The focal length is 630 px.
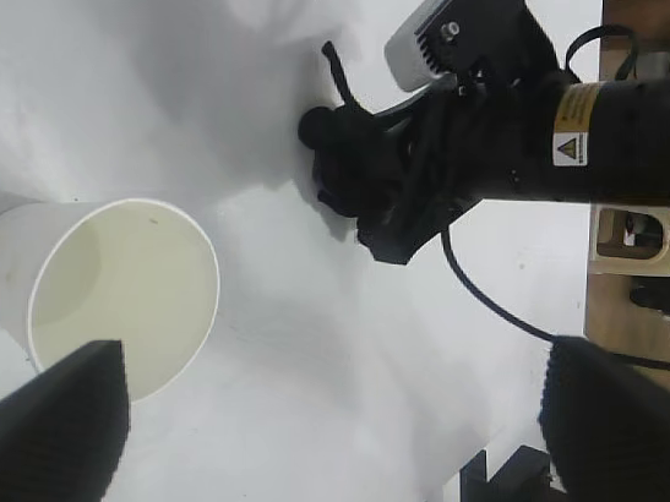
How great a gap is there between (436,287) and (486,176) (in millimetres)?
216

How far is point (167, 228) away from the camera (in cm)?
23.4

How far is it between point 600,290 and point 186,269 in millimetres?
2921

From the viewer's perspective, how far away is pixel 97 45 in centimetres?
26.4

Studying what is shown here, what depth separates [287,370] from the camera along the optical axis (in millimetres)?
386

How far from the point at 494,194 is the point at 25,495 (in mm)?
252

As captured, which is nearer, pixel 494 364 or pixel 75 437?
pixel 75 437

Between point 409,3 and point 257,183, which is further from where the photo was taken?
point 409,3

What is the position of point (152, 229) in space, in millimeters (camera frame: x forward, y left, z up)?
(241, 69, 8)

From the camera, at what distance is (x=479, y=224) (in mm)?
535

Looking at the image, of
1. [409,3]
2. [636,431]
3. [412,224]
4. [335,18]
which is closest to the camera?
[636,431]

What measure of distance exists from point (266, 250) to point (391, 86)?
14.4 cm

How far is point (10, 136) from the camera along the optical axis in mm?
245

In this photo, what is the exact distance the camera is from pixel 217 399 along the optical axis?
1.144 feet

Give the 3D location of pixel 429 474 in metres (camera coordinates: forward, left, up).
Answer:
(0.544, -0.080, -0.190)

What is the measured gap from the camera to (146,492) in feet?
1.06

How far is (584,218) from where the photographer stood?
716 millimetres

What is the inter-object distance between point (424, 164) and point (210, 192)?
0.11m

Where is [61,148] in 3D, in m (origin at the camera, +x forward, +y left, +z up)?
(0.261, 0.112, 0.042)

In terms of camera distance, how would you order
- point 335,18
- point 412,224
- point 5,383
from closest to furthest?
point 5,383
point 412,224
point 335,18

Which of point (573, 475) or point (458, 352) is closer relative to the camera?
point (573, 475)

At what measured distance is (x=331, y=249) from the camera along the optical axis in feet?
1.31

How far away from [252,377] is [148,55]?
18.5 centimetres
